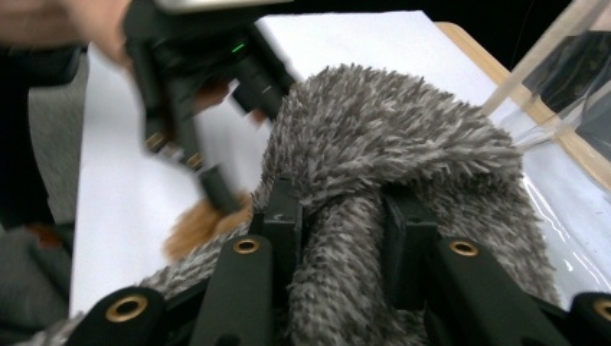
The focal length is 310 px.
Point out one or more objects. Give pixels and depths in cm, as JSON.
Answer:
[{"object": "cloth", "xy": [375, 165], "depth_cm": 8.1}]

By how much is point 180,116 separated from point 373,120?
114 mm

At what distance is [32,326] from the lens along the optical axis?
0.864 feet

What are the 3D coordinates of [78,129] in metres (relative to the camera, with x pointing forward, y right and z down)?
(1.142, -0.832, -0.161)

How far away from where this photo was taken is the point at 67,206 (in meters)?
0.96

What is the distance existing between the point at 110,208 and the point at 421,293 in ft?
0.81

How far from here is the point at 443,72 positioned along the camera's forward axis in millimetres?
439

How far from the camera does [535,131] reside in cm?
38.6

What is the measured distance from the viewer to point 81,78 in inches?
50.94

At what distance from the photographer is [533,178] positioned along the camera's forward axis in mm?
334

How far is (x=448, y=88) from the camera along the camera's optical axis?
417 millimetres

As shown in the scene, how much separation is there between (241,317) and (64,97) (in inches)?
60.29

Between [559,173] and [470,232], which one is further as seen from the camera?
[559,173]

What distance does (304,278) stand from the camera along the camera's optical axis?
7.2 centimetres

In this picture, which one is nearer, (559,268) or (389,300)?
(389,300)

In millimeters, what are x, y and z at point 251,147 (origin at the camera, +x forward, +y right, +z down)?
(301, -51, -24)

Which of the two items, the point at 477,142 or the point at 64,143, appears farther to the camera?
the point at 64,143

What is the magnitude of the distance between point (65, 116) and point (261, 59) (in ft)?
4.32
